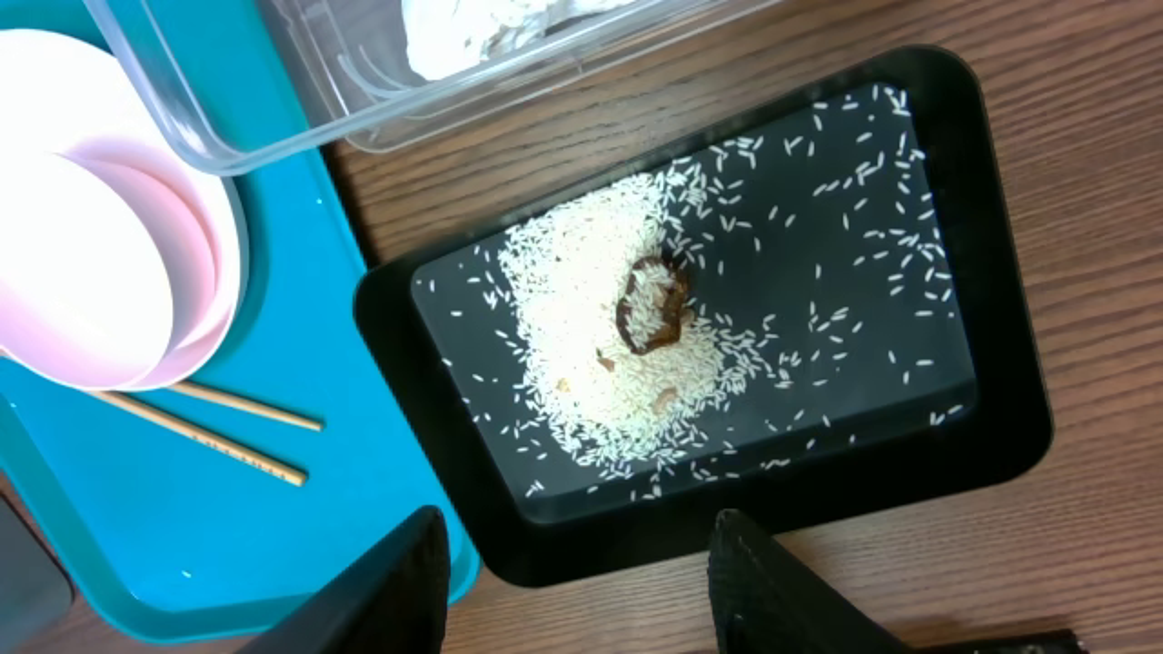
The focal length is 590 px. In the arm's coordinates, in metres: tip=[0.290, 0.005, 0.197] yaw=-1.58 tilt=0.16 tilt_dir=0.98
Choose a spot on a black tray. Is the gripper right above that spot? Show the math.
Black tray: at (564, 535)
Where the gripper would land: (635, 266)
Gap right in the image ~ -0.036 m
Gap up in the image ~ -0.160 m
Image right, in the arm's axes = (cos(yaw), sin(yaw)) = (cos(-1.58), sin(-1.58)) = (-0.009, -1.000)
Image up, in the arm's axes = (-sin(yaw), cos(yaw)) = (1.000, -0.009)
Move = gap right * image right + gap up * image up = -0.036 * (-0.009, -1.000) + (-0.160) * (1.000, -0.009) = (-0.160, 0.037) m
Goal = tip + move = (0.290, 0.005) + (-0.160, 0.037) = (0.130, 0.042) m
Length of the move = sqrt((-0.160)**2 + 0.037**2) = 0.164 m
Lined up (within 0.02 m)? 0.164 >= 0.02, so no
